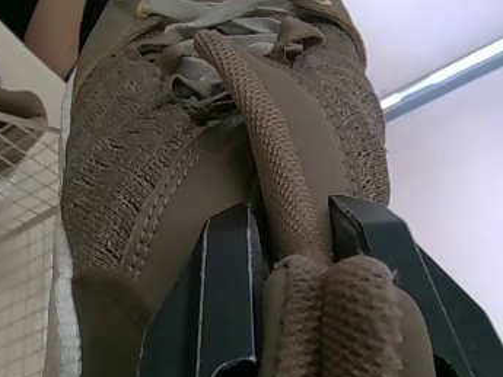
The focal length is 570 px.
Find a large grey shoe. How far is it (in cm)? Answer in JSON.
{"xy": [280, 136], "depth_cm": 9.7}
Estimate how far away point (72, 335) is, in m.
0.103
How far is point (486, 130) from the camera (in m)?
0.924
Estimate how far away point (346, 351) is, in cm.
6.0
